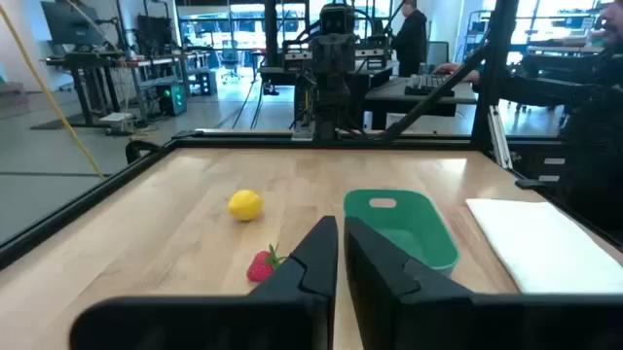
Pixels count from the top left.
(1) From the camera's view, which way, left or right, would the yellow lemon need to slide to meet the gripper?
Solution: right
(2) After rotating the photo 90 degrees clockwise, is the teal tupperware higher or lower than the yellow lemon?
Solution: lower
